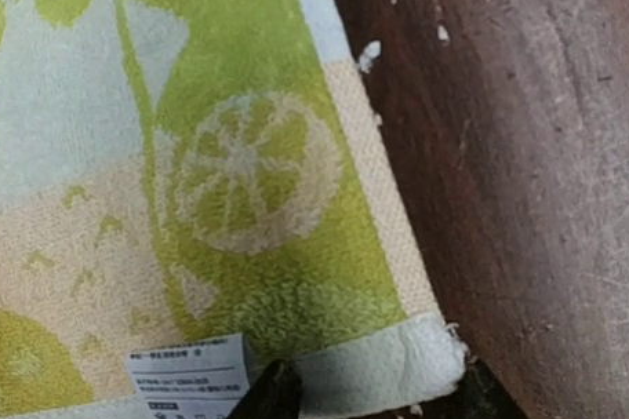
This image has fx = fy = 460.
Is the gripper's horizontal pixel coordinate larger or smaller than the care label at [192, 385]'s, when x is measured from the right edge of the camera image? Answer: smaller
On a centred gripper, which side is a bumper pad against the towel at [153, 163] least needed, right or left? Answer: right
